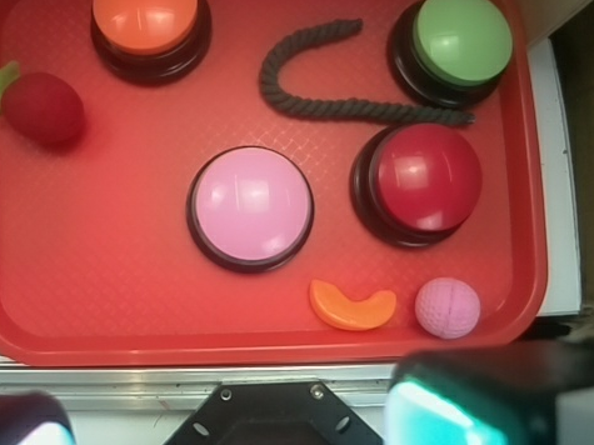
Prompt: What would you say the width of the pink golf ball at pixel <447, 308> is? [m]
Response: 0.041 m

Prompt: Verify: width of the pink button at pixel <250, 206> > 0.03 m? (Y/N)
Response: Y

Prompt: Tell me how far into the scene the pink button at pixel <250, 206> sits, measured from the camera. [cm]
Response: 26.2 cm

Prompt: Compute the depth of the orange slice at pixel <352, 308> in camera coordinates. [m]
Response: 0.283 m

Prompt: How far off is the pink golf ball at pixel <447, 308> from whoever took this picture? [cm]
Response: 25.9 cm

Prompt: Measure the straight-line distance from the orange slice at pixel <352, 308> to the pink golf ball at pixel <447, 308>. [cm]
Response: 6.0 cm

